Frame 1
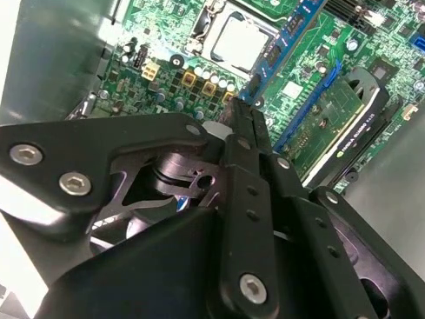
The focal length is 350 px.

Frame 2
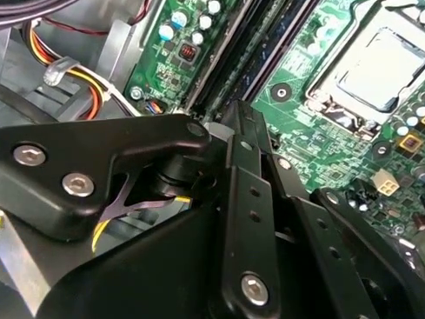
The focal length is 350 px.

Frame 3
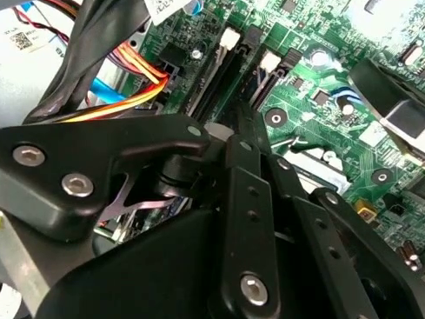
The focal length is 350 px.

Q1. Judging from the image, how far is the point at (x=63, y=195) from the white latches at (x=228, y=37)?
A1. 10.2 centimeters

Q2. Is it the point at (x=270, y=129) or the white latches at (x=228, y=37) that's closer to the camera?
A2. The white latches at (x=228, y=37)

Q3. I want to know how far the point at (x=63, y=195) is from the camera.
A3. 7.1 centimeters

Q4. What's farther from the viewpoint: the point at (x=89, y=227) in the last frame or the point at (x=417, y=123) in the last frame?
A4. The point at (x=417, y=123) in the last frame

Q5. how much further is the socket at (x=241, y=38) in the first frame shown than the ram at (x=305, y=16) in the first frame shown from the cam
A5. 9.1 centimeters

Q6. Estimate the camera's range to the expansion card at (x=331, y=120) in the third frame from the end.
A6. 23.5 centimeters

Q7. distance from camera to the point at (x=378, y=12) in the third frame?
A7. 15.2 centimeters

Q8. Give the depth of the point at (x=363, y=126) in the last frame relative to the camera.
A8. 18.5 centimeters

